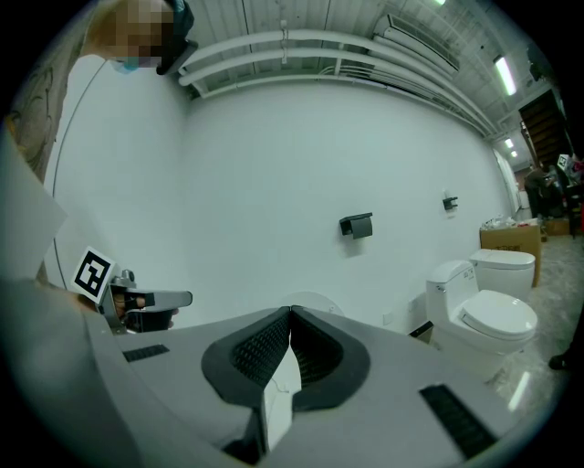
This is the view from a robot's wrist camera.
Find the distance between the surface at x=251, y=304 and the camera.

77.0 cm

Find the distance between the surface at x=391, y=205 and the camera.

81.9 cm

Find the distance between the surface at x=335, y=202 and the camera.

81.7 cm

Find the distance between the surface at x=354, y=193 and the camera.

82.3 cm

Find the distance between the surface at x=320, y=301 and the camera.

49.7 cm

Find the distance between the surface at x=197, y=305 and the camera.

76.6 cm

